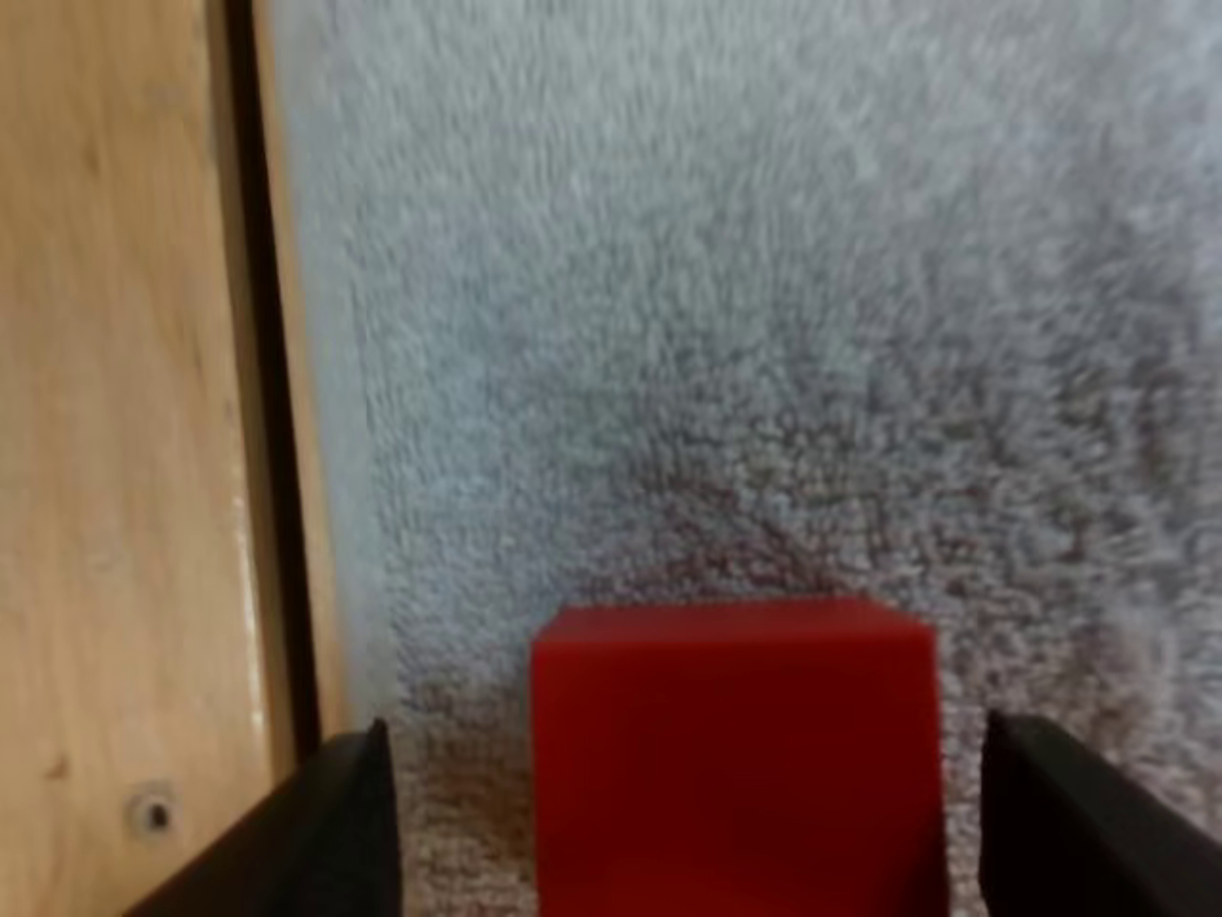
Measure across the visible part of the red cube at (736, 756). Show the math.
Real span ~ 3.8 cm
Endpoints: (531, 756), (940, 756)
Span in pixels = 940 - 531 = 409 px
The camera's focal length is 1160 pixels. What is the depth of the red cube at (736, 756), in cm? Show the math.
Distance from the camera = focal length * real span / span in pixels = 1160 * 3.8 / 409 = 10.8 cm
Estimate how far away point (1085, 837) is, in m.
0.088
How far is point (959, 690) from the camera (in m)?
0.147
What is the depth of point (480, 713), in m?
0.150
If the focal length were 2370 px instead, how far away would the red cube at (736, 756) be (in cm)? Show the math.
Distance from the camera = focal length * real span / span in pixels = 2370 * 3.8 / 409 = 22.0 cm
